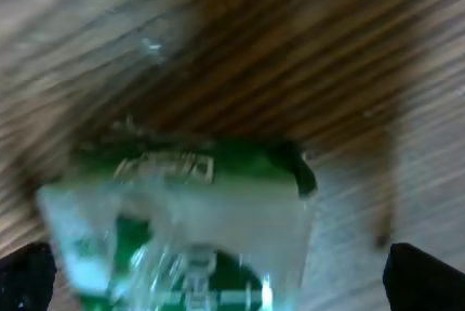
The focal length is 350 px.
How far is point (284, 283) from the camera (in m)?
0.074
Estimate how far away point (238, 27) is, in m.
0.077
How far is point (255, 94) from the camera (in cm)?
8.4
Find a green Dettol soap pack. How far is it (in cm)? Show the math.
Location: (177, 214)
Edge pixels: (52, 234), (308, 234)
Apparent size = 308 - 52 = 256 px
Physical size ≈ 5.5 cm
Distance = focal length * physical size / apparent size = 350 * 5.5 / 256 = 7.5 cm
